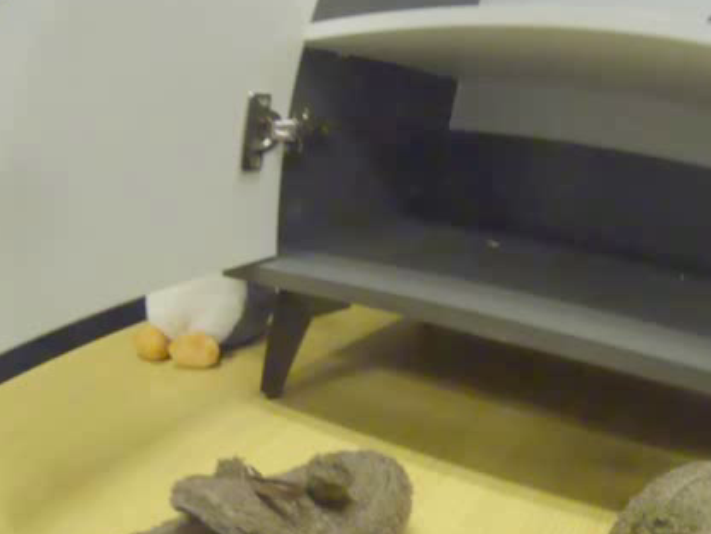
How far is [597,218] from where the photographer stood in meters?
0.491

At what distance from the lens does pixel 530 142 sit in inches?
20.47

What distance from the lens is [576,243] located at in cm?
49.5

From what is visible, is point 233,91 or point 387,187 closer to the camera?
point 233,91

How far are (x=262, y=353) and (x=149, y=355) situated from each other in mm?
119

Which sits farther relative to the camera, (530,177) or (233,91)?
(530,177)

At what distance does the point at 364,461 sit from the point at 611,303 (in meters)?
0.186

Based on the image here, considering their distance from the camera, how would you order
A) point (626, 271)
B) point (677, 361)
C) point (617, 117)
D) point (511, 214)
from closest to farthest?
point (677, 361) < point (626, 271) < point (617, 117) < point (511, 214)

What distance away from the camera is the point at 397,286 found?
33.4cm

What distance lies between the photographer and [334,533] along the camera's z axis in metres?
0.196

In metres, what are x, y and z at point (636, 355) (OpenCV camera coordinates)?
(0.135, 0.046, 0.235)

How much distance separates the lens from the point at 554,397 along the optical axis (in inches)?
15.81

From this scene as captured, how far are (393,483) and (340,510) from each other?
1.37 inches

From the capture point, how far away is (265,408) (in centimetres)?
41.4

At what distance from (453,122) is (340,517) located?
47.5cm

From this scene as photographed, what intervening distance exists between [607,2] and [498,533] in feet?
1.875

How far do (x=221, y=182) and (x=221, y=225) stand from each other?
3.2 centimetres

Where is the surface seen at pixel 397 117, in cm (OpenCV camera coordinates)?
(2.6, -15.6, 49.4)

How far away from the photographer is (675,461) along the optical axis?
30.0 cm

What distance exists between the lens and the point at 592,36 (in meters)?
0.264

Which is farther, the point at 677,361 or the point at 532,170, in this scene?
the point at 532,170

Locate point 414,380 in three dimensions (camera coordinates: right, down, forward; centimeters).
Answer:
(4.9, 10.6, 44.5)

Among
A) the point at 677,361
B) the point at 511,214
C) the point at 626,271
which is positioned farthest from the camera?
the point at 511,214
